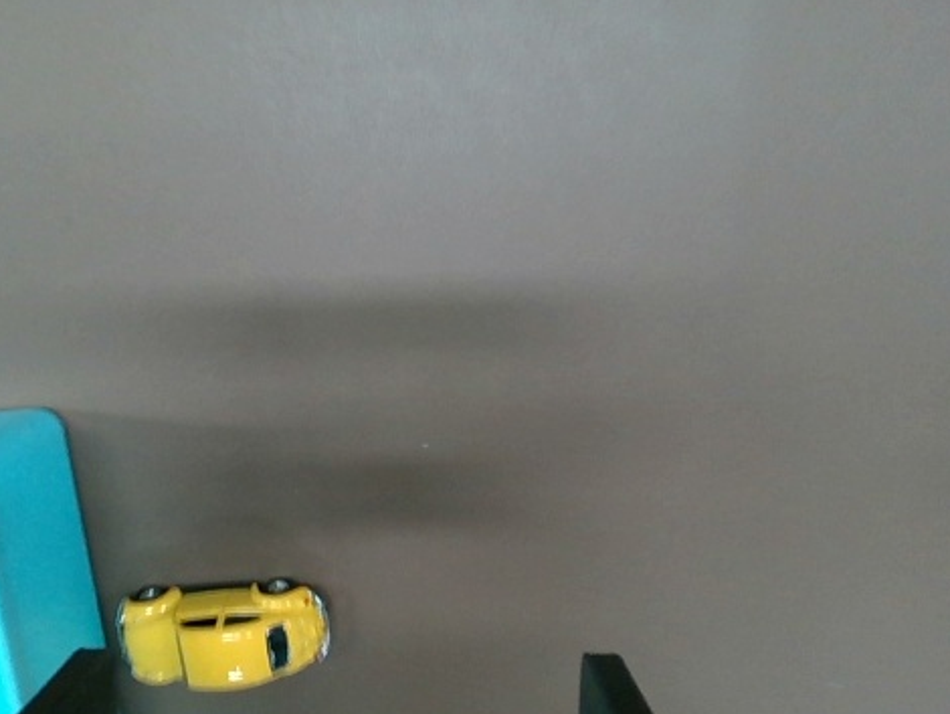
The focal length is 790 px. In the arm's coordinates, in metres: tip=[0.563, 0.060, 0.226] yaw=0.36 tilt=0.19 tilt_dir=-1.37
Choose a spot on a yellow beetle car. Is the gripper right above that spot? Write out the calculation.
Yellow beetle car: pixel (227, 638)
Going straight down, the gripper lands at: (395, 371)
Error right in the picture ≈ -0.086 m
Error up in the picture ≈ -0.129 m
Picture right, in the arm's axes = (cos(yaw), sin(yaw)) = (cos(0.36), sin(0.36)) = (0.936, 0.352)
Picture up, in the arm's axes = (-sin(yaw), cos(yaw)) = (-0.352, 0.936)
Move = error right × picture right + error up × picture up = -0.086 × (0.936, 0.352) + (-0.129) × (-0.352, 0.936) = (-0.035, -0.151) m
Target = tip + move = (0.563, 0.060) + (-0.035, -0.151) = (0.528, -0.091) m
Distance to move = √((-0.035)² + (-0.151)²) = 0.155 m
Lined up (within 0.02 m)? 0.155 ≥ 0.02, so no
